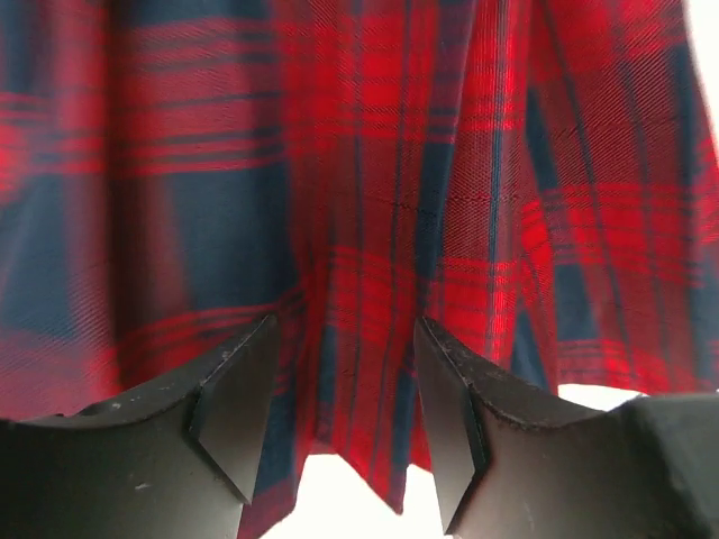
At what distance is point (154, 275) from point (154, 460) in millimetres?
90

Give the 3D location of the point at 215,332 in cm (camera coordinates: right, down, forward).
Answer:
(-5.0, 1.9, 14.9)

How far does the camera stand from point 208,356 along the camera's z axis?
0.105 metres

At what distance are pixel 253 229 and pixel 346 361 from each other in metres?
0.065

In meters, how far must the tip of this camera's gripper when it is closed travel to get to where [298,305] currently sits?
0.022

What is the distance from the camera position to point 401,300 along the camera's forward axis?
0.158 metres

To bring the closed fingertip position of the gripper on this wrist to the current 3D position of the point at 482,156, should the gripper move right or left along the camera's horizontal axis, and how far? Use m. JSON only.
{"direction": "right", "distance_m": 0.042}

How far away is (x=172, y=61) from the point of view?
0.417 ft

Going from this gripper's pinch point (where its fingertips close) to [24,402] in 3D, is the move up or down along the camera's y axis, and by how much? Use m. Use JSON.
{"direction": "down", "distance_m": 0.024}

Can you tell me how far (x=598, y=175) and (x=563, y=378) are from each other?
91mm

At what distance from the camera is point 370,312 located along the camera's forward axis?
6.54 inches

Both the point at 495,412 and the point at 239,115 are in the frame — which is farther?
the point at 239,115

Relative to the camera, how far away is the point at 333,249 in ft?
0.538

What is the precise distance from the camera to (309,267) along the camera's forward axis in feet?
0.534

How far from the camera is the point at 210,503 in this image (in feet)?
0.286

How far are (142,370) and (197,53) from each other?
0.101 m

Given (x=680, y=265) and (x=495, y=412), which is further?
(x=680, y=265)

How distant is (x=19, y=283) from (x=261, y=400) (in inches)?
3.23

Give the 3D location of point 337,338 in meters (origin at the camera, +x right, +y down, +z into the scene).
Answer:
(-0.010, 0.025, 0.174)

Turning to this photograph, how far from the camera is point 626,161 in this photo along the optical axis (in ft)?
0.508

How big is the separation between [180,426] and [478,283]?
103mm

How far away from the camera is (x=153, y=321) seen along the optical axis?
0.145 m

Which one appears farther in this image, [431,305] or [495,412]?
[431,305]

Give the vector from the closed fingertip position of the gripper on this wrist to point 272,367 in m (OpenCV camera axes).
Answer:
(-0.024, 0.014, -0.007)

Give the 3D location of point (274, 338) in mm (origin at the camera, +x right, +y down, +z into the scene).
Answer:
(-29, 21, 146)

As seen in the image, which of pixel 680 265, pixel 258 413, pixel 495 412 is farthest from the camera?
pixel 680 265

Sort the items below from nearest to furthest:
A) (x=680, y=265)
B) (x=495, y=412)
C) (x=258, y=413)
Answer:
(x=495, y=412) < (x=258, y=413) < (x=680, y=265)
